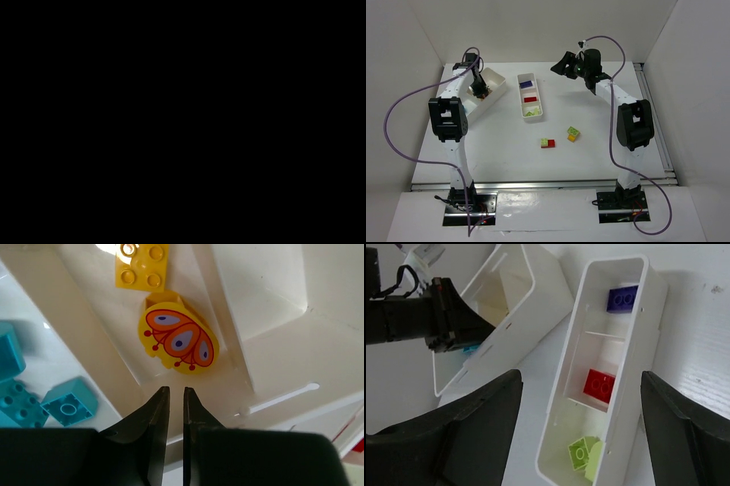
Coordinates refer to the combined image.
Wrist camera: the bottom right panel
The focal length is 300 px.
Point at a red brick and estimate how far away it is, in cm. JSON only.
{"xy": [599, 385], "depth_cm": 36.2}
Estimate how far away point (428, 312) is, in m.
0.396
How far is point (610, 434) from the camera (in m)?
0.299
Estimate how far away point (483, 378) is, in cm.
53.4
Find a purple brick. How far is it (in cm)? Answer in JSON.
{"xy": [622, 298], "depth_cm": 38.5}
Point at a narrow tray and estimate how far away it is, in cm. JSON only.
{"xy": [646, 337], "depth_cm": 32.5}
